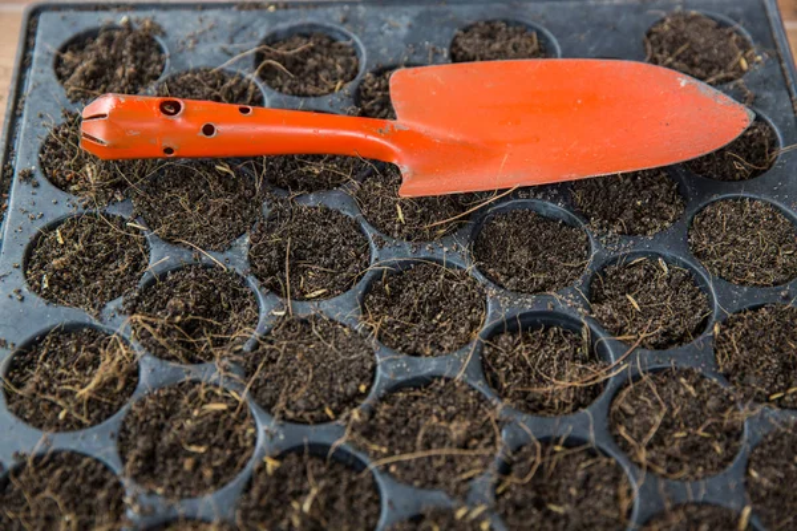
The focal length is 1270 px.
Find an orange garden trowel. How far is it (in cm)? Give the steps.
Position in the image: (453, 124)
Opposite edges: (81, 140), (751, 118)
Apparent size = sqrt((751 - 81)^2 + (140 - 118)^2) = 670 px
Actual size ≈ 25.5 cm
Distance from the camera = focal length * actual size / apparent size = 1270 * 25.5 / 670 = 48.3 cm
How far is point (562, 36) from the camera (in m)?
0.534
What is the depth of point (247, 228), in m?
0.477
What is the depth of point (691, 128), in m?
0.484
